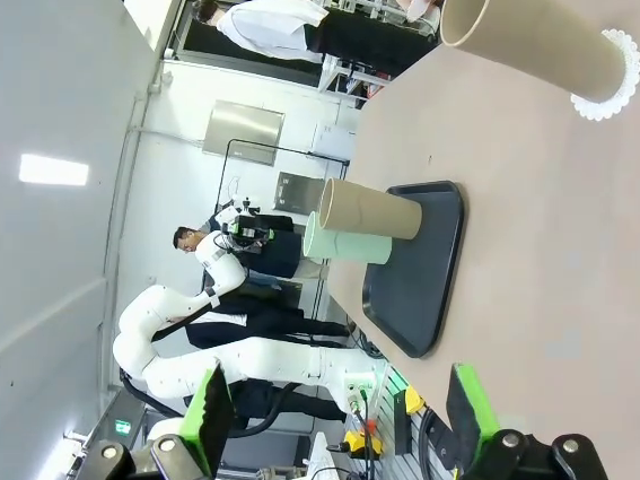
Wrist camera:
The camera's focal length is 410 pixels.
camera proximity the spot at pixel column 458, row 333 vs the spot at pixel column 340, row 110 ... the spot at pixel column 458, row 333
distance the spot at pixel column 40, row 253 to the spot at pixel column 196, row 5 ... 6.6 ft
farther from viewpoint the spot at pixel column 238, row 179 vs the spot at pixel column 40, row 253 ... the spot at pixel column 238, row 179
